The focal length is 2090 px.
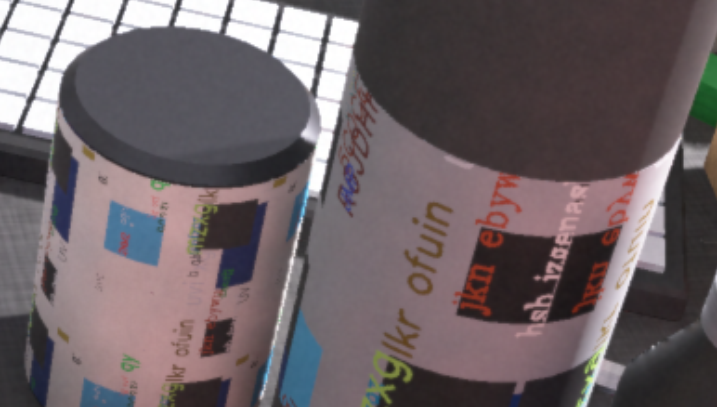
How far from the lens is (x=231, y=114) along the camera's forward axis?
1.908ft

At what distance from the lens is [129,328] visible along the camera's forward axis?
0.592 meters

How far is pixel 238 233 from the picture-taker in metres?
0.575

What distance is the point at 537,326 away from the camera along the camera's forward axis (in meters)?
0.537

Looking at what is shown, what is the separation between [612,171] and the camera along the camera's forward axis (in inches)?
20.12

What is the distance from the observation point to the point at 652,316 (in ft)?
2.379

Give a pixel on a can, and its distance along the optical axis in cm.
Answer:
(168,236), 57.1 cm

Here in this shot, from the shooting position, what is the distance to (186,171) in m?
0.560
